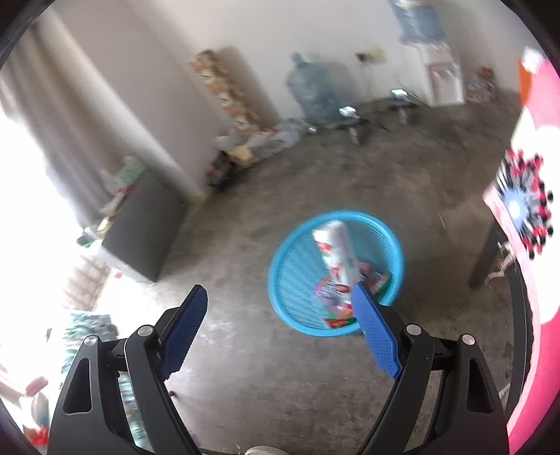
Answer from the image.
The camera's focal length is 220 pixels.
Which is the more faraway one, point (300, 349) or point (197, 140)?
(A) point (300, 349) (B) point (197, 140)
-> (B) point (197, 140)
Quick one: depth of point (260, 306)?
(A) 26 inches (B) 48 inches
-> (A) 26 inches
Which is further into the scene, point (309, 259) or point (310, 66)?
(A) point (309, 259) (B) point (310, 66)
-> (B) point (310, 66)
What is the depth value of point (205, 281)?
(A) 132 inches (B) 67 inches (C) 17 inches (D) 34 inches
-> (D) 34 inches
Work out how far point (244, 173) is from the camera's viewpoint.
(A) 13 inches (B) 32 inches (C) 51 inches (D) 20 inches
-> (C) 51 inches
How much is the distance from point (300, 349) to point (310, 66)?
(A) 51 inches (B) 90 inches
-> (A) 51 inches
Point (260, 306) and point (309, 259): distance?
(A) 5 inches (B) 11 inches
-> (B) 11 inches
